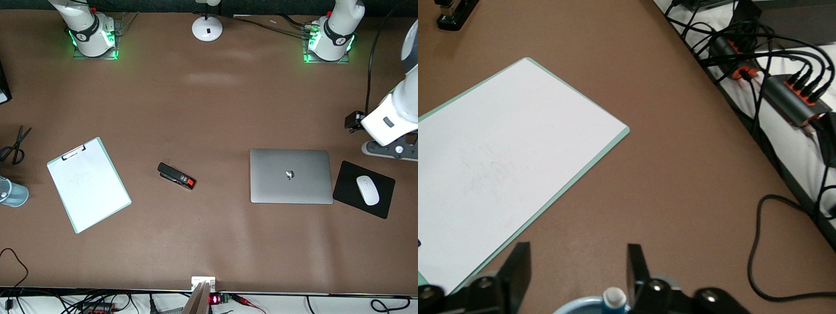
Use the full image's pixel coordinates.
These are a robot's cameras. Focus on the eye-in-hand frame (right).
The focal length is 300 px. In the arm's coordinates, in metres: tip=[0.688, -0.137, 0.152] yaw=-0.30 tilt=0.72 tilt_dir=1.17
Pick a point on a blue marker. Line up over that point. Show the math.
Blue marker: pixel (612, 308)
Where the gripper would land: (576, 301)
Offset right in the picture ≈ 0.021 m
Offset up in the picture ≈ -0.020 m
Picture right, in the arm's axes = (cos(yaw), sin(yaw)) = (cos(-0.30), sin(-0.30)) = (0.955, -0.296)
Picture up, in the arm's axes = (-sin(yaw), cos(yaw)) = (0.296, 0.955)
Move = offset right × picture right + offset up × picture up = 0.021 × (0.955, -0.296) + (-0.020) × (0.296, 0.955) = (0.014, -0.025) m
Target = tip + move = (0.688, -0.137) + (0.014, -0.025) = (0.702, -0.162) m
Length of the move = √(0.014² + (-0.025)²) = 0.029 m
Lined up already (within 0.02 m)? 0.029 ≥ 0.02, so no
